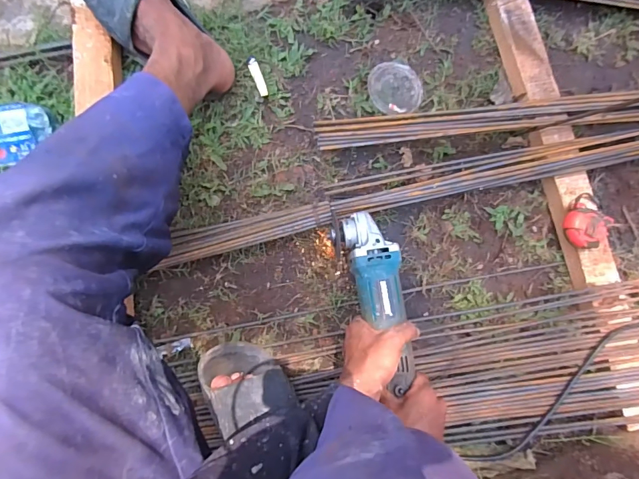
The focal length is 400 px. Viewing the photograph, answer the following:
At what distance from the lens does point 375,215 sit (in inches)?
24.62

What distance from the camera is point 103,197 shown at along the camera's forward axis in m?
0.336

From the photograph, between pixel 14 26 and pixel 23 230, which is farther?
pixel 14 26

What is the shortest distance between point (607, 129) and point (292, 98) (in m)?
0.532

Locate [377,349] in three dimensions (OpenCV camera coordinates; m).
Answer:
(0.068, 0.129, 0.470)

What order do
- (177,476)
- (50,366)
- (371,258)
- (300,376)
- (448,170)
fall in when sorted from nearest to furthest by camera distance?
1. (50,366)
2. (177,476)
3. (371,258)
4. (300,376)
5. (448,170)

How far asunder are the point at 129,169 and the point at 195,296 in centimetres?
27.2

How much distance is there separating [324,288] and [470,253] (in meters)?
0.243

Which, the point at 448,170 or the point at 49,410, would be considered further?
the point at 448,170

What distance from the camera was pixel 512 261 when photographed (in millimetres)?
644

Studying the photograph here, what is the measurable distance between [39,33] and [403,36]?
570 millimetres

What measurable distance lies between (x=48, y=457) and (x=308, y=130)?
0.517 meters

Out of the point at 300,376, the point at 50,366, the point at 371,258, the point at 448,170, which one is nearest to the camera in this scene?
the point at 50,366

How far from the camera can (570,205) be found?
61.6 cm

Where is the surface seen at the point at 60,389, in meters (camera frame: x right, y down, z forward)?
(-0.169, 0.098, 0.269)

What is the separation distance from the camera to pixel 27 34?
63.0cm

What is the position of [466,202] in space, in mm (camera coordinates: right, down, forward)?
(237, -60, 645)

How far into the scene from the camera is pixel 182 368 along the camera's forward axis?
583 millimetres

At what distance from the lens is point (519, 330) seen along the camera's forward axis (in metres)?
0.629

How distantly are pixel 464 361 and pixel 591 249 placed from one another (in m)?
0.262

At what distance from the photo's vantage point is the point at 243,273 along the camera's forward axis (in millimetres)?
604

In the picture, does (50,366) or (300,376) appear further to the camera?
(300,376)

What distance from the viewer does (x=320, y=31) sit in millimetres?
660
